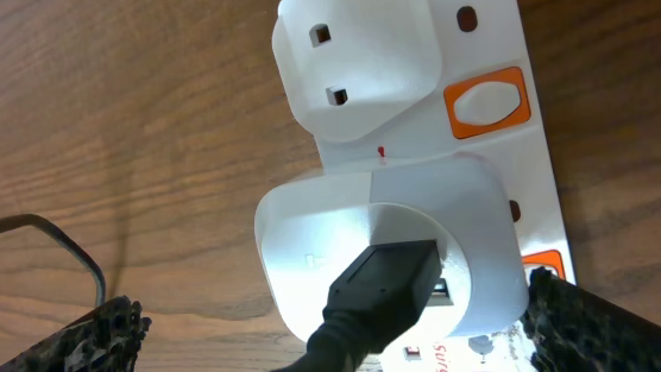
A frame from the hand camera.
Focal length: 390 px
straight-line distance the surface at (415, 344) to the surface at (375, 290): 3.8 cm
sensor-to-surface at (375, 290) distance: 6.7 cm
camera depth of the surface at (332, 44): 11.2 cm
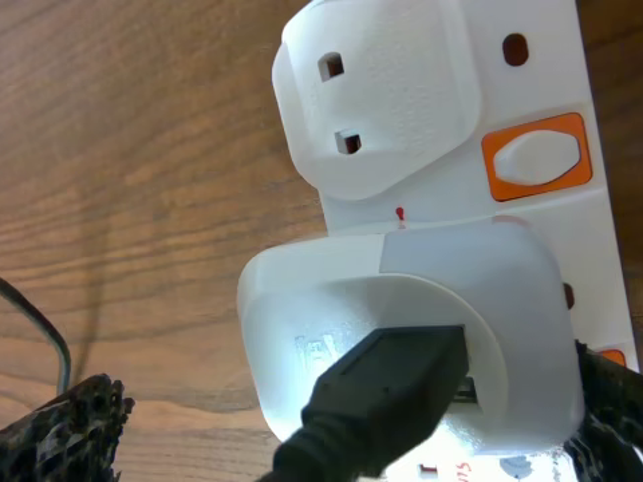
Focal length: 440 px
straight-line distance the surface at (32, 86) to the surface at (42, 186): 4.5 cm
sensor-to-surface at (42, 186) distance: 20.5 cm
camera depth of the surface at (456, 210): 10.1 cm
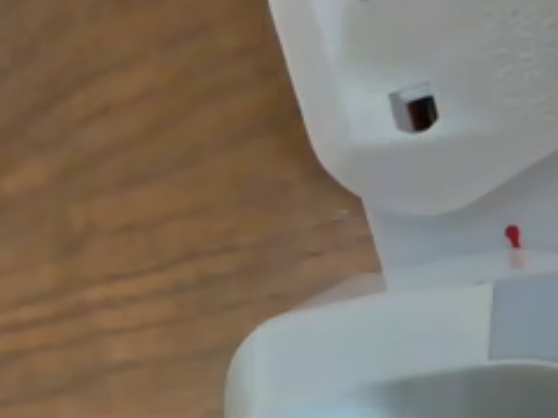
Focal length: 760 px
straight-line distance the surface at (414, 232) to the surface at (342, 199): 3.6 cm
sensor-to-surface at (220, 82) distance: 15.1 cm
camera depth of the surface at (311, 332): 8.6 cm
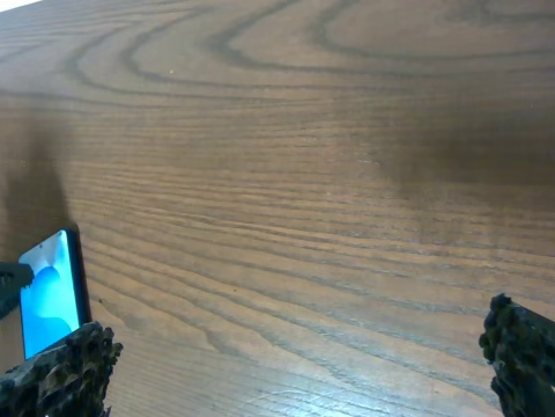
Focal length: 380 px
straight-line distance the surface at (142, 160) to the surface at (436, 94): 24.5 cm
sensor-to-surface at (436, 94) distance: 24.0 cm
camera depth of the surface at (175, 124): 33.0 cm
